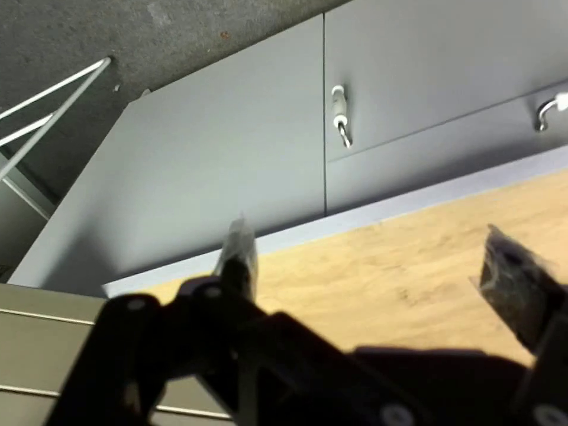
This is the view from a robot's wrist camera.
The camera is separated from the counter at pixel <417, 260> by 449 millimeters.
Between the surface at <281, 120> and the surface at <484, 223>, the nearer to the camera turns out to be the surface at <484, 223>.
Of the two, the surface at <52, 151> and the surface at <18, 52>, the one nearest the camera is the surface at <18, 52>.
